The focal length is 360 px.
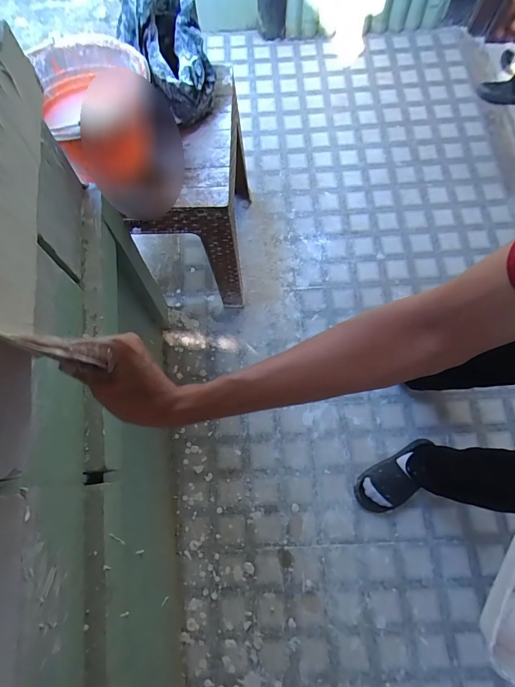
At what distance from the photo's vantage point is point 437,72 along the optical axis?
5.215 ft

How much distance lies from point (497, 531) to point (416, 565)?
0.238 metres

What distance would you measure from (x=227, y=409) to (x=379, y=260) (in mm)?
1129

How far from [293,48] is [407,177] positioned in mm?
757

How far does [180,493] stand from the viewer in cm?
102.9

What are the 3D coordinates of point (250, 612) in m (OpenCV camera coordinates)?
(-0.021, 0.717, 0.922)

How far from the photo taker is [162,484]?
1022 millimetres

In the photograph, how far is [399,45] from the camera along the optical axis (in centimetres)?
166.8

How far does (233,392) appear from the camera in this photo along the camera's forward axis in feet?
1.135

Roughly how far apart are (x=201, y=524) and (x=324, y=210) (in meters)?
1.149

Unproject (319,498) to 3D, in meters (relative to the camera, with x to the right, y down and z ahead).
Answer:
(0.177, 0.453, 1.035)

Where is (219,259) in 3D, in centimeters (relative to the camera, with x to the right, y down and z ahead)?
(-10.8, -22.3, 99.2)

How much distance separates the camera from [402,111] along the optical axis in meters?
1.556

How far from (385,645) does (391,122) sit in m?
1.788

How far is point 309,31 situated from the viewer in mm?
1615

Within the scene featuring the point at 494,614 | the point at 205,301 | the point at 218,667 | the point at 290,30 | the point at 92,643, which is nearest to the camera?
the point at 494,614

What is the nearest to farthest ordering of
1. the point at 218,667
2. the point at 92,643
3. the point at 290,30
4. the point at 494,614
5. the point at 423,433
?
1. the point at 494,614
2. the point at 92,643
3. the point at 218,667
4. the point at 423,433
5. the point at 290,30

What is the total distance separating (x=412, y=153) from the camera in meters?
1.484

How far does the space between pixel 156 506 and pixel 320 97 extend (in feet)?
5.506

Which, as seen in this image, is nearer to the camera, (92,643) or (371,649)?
(92,643)

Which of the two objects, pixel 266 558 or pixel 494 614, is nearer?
pixel 494 614

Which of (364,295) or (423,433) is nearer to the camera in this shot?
(423,433)

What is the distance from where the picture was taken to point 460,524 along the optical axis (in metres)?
1.007
